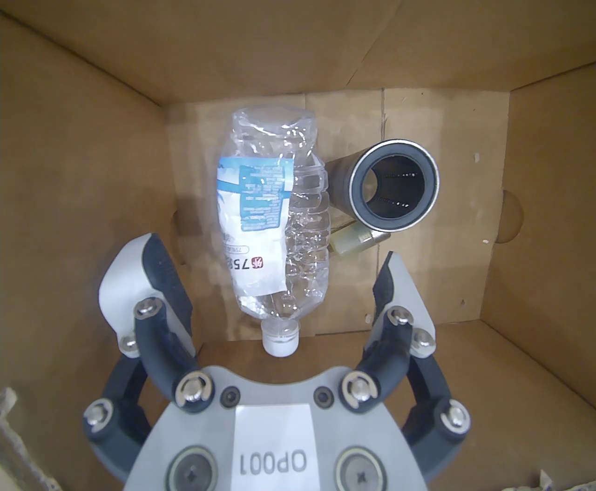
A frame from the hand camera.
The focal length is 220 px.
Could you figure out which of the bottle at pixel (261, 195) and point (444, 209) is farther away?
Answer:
point (444, 209)
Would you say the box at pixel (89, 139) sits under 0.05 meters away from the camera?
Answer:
no
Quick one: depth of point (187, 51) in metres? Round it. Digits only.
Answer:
0.11
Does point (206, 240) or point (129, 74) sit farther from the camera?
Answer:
point (206, 240)
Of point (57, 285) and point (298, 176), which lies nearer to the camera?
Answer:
point (57, 285)
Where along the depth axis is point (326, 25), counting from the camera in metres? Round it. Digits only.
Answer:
0.09
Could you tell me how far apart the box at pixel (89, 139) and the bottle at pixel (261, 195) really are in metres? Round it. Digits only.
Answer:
0.09
